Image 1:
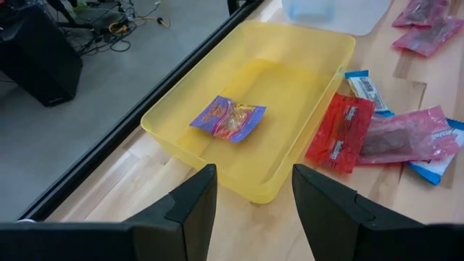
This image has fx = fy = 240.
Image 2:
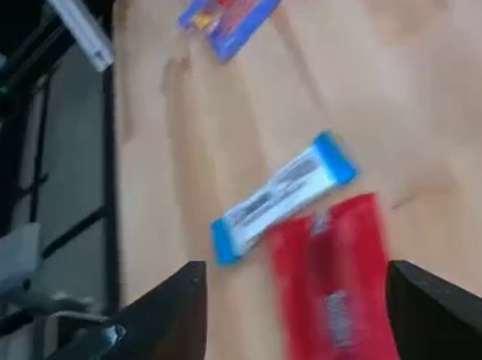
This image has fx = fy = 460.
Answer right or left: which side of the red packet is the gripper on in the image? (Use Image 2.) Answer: left
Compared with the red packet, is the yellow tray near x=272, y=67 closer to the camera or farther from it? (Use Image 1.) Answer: farther
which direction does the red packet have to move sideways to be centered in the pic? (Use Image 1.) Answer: left
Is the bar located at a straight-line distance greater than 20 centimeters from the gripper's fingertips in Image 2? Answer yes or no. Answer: No
